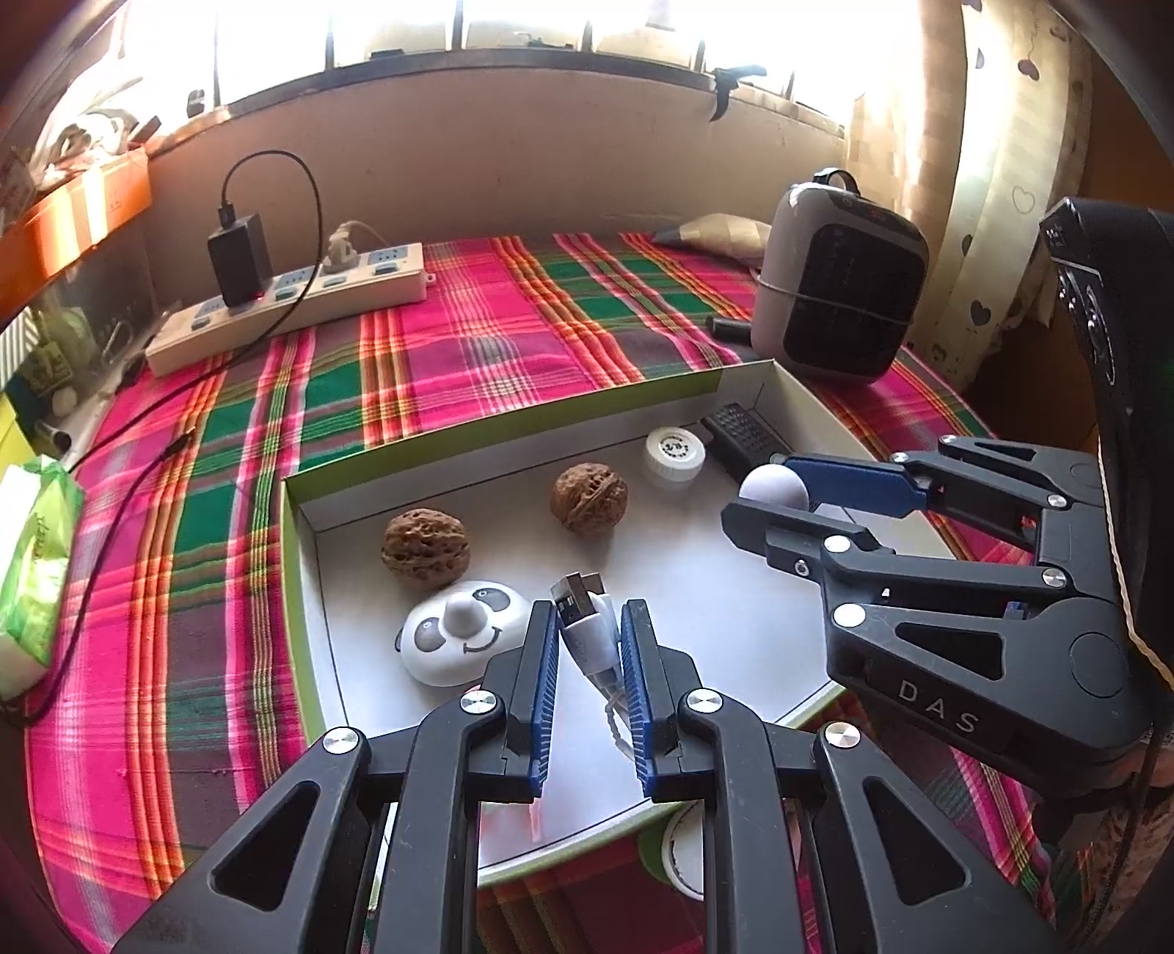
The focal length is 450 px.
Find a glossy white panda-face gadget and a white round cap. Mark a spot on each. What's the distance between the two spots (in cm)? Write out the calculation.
Glossy white panda-face gadget: at (454, 630), depth: about 12.7 cm
White round cap: at (674, 452), depth: about 19.1 cm
Gap in the image plane: about 9.7 cm
Depth gap = 19.1 - 12.7 = 6.4 cm
Straight-line distance = sqrt(gap in the image plane^2 + depth gap^2) = sqrt(9.7^2 + 6.4^2) = 11.6 cm
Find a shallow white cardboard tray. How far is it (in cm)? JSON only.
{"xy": [748, 621], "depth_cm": 16.5}
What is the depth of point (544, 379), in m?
0.248
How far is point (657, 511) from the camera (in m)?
0.193
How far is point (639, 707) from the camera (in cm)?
7.8
